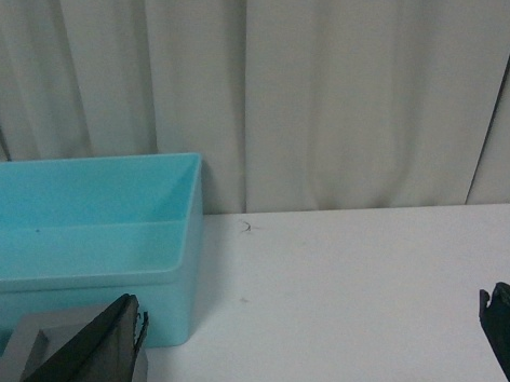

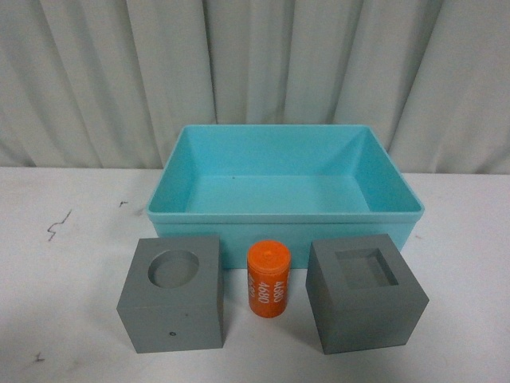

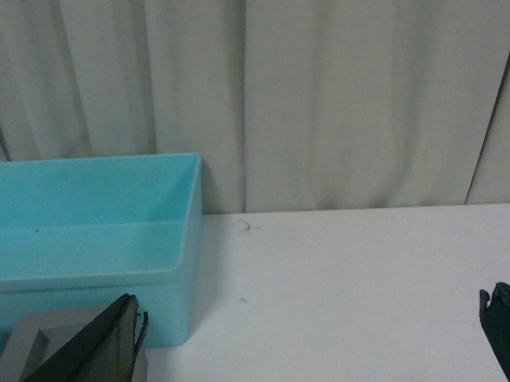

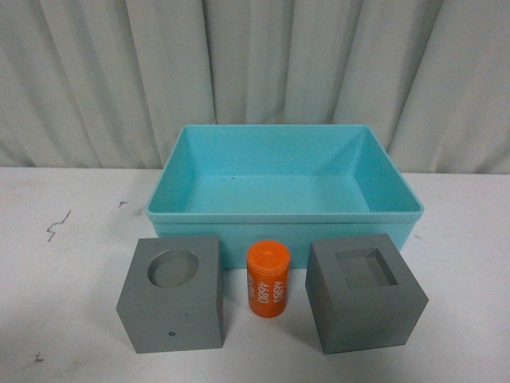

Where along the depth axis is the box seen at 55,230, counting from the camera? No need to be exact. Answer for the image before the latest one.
roughly 59 cm
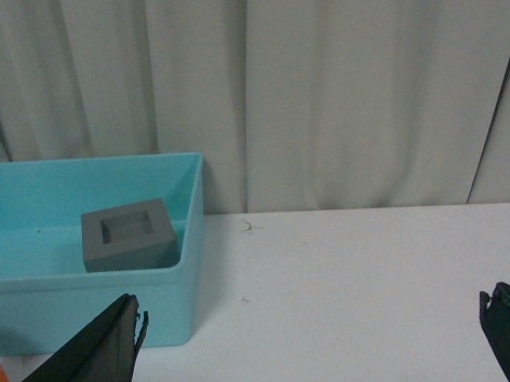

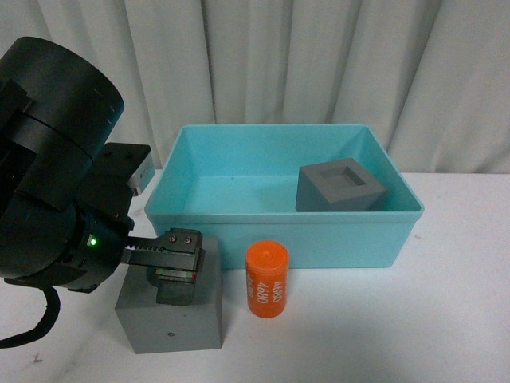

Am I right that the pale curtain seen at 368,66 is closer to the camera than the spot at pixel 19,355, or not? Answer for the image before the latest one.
nope
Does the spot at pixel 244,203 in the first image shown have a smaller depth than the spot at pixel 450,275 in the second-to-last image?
nope
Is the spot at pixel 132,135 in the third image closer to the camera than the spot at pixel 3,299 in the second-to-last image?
nope
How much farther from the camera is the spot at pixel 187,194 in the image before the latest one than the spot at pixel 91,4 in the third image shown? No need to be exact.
12 cm
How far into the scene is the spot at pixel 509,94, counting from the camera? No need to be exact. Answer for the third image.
roughly 52 cm
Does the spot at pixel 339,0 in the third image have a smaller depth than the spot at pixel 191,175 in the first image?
yep
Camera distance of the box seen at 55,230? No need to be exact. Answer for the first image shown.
roughly 59 cm
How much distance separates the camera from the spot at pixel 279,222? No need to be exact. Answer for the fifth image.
roughly 59 cm
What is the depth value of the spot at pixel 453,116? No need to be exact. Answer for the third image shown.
roughly 54 cm
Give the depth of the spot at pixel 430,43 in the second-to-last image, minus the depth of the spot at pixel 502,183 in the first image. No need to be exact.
-11 cm
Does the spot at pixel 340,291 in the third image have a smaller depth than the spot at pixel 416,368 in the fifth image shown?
nope
